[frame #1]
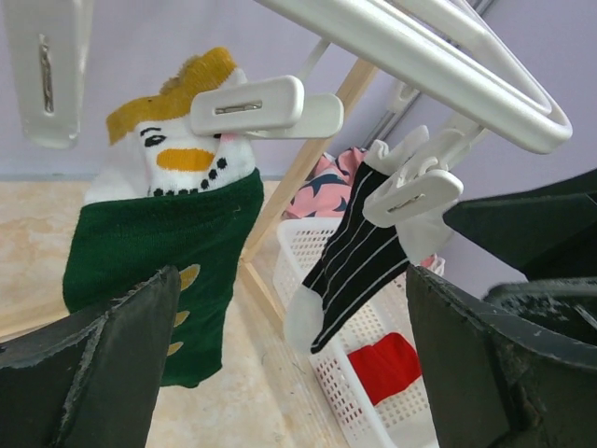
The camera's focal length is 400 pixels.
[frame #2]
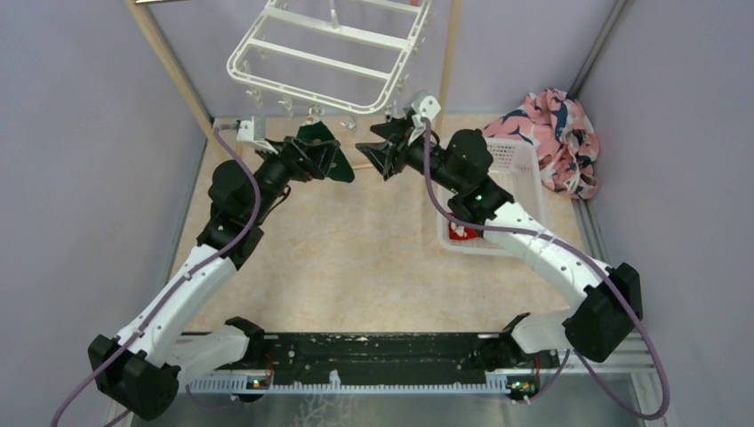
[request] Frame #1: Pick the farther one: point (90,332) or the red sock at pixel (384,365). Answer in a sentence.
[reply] The red sock at pixel (384,365) is the more distant one.
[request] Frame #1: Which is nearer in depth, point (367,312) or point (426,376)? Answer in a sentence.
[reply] Point (426,376) is closer to the camera.
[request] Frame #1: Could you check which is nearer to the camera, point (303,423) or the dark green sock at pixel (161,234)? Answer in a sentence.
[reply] The closer one is the dark green sock at pixel (161,234).
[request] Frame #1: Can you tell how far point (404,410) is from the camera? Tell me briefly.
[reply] Roughly 585 mm from the viewpoint.
